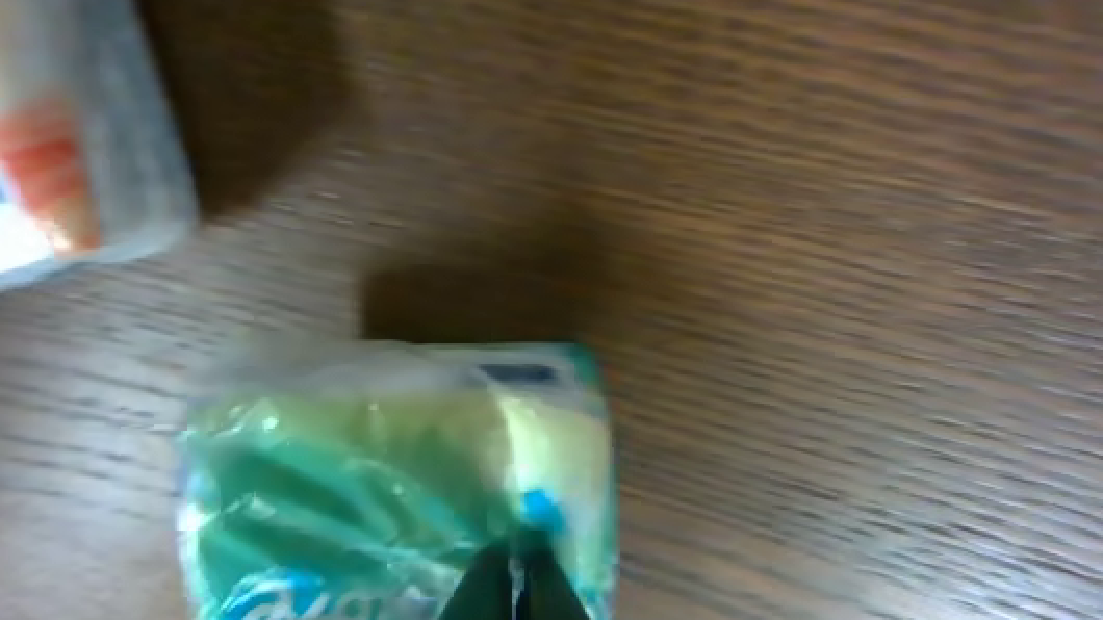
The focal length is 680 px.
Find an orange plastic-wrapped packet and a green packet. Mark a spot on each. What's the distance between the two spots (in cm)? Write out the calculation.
Orange plastic-wrapped packet: pixel (23, 182), depth ≈ 8.1 cm
Green packet: pixel (379, 454), depth ≈ 8.7 cm
Offset in the image plane ≈ 5.4 cm
Depth offset = 8.7 − 8.1 = 0.6 cm
Distance = √(offset in the image plane² + depth offset²) = √(5.4² + 0.6²) = 5.4 cm
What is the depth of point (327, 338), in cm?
10.9
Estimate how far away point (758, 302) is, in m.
0.092
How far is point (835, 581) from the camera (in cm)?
10.1
